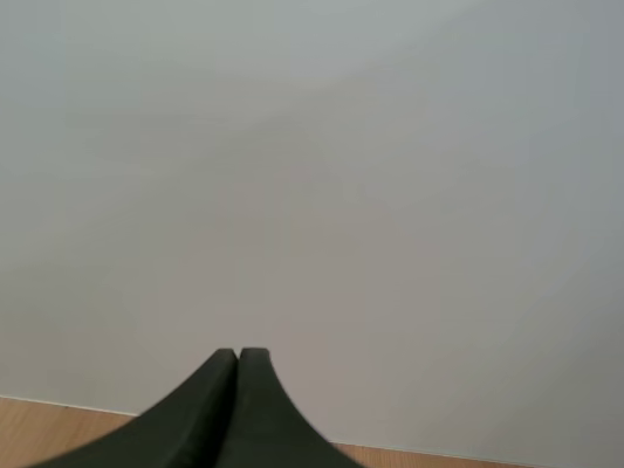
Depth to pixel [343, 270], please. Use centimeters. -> Its depth is about 35.0 centimeters.
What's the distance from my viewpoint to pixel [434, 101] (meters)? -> Roughly 0.292 meters.
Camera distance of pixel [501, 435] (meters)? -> Close to 0.434 meters.
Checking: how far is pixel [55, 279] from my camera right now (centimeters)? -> Its depth is about 35.4 centimeters.
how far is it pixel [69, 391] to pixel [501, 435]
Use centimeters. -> Somewhere around 41.2 centimeters.
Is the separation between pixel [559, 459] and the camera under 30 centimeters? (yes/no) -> No
